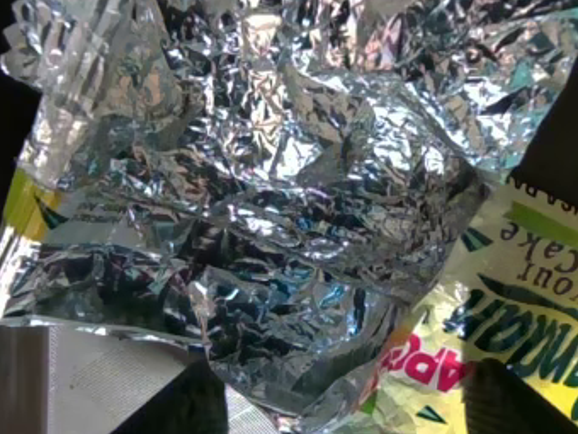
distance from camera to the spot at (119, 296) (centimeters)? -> 8.4 cm
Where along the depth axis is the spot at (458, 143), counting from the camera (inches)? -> 2.7 in
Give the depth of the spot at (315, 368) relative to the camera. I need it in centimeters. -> 8.5 cm
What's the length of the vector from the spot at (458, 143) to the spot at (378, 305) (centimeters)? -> 2.8 cm
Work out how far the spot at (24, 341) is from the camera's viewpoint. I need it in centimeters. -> 9.8 cm
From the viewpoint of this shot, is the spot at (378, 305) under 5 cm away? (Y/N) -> N
